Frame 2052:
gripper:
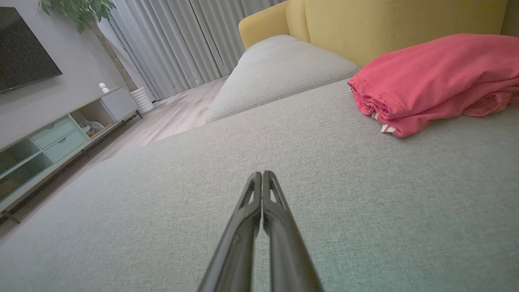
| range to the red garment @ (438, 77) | 20.3 centimeters |
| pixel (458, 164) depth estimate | 17.0 centimeters |
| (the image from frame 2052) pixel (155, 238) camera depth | 22.2 centimeters |
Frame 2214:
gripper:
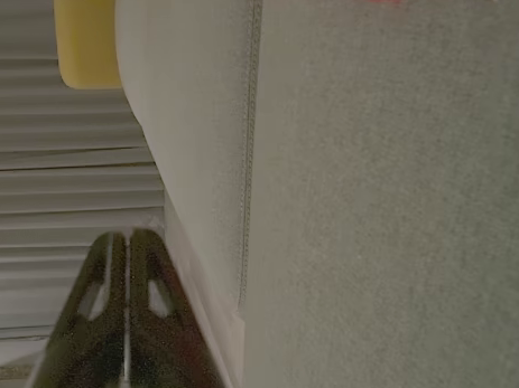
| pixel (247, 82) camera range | 57.7 centimeters |
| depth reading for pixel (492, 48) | 17.1 centimeters |
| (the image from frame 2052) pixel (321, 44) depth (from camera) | 111.0 centimeters |
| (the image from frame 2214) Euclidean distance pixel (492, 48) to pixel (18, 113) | 377.7 centimeters |
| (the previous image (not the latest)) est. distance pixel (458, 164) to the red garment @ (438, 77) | 9.9 centimeters |
